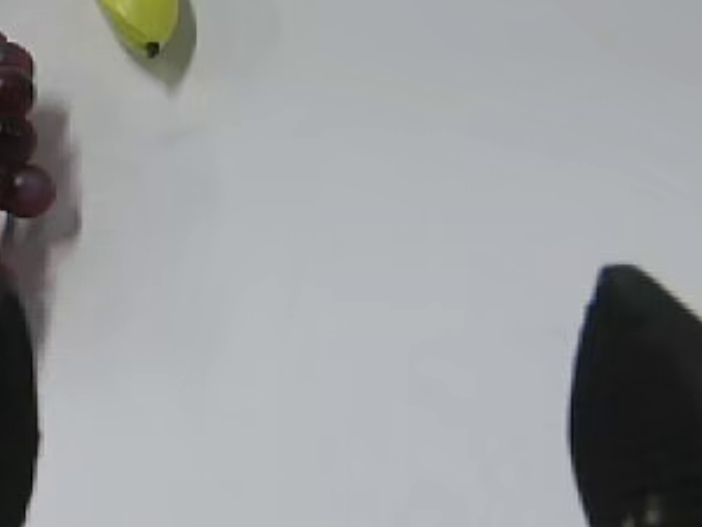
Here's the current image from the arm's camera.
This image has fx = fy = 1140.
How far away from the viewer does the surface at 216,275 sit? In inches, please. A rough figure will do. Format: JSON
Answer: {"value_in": 15}
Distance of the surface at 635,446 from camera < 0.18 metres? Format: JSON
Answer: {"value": true}
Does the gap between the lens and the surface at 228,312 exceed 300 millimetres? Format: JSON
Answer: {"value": true}
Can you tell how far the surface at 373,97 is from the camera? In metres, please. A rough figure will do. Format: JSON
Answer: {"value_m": 0.41}
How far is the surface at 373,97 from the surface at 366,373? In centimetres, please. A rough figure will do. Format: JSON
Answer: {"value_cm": 11}
